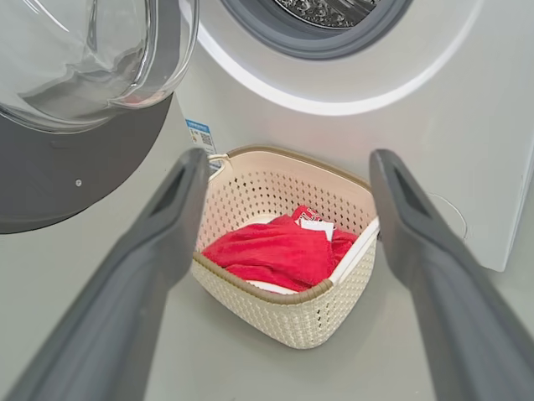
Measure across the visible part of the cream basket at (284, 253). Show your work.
Actual size ≈ 26.2 cm
Opposite edges: (270, 336), (301, 156)
Apparent size = √((301 − 270)² + (336 − 156)²) = 183 px
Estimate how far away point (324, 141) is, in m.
0.610
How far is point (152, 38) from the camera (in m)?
0.407
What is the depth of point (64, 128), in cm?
37.9
